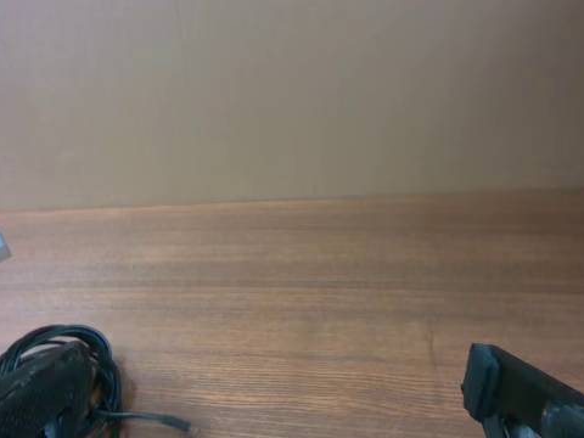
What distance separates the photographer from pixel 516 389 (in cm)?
7.9

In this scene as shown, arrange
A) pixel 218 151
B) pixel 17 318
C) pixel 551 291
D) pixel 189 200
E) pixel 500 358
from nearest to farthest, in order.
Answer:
pixel 500 358 < pixel 551 291 < pixel 17 318 < pixel 218 151 < pixel 189 200

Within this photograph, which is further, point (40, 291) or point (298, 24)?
point (298, 24)

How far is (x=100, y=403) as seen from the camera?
0.30 metres

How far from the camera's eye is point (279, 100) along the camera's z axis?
572 mm

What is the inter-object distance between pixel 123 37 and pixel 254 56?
0.621 ft

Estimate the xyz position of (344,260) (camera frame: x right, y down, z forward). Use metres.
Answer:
(0.062, 0.049, 0.467)

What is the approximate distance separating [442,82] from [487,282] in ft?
0.94

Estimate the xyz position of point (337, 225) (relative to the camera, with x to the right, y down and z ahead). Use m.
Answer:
(0.063, 0.009, 0.548)

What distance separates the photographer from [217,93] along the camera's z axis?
0.57 meters

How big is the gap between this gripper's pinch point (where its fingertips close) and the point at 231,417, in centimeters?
23.0

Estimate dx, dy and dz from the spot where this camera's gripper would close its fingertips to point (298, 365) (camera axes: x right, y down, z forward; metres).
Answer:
(0.007, 0.088, 0.236)

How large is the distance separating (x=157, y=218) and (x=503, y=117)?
533 mm

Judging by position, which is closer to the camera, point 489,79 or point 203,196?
point 489,79

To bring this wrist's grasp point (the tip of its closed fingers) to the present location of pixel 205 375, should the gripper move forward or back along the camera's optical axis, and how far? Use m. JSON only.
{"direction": "forward", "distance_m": 0.235}

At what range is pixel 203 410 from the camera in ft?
0.98

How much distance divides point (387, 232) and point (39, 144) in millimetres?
572

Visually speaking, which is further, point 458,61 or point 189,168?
point 189,168

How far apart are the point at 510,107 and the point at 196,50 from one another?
0.45 metres

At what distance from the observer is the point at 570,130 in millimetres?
557

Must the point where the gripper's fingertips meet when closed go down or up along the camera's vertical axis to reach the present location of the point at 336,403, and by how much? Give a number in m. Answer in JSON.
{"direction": "down", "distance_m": 0.103}

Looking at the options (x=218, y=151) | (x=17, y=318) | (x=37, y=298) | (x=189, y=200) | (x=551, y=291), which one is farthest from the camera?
(x=189, y=200)

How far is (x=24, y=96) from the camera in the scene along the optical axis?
1.976 ft

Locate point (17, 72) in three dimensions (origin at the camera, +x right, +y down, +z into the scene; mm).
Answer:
(-417, -223, 585)

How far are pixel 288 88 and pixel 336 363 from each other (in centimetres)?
38.8

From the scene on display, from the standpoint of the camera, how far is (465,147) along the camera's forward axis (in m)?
0.58

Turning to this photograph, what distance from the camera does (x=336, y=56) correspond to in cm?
53.8
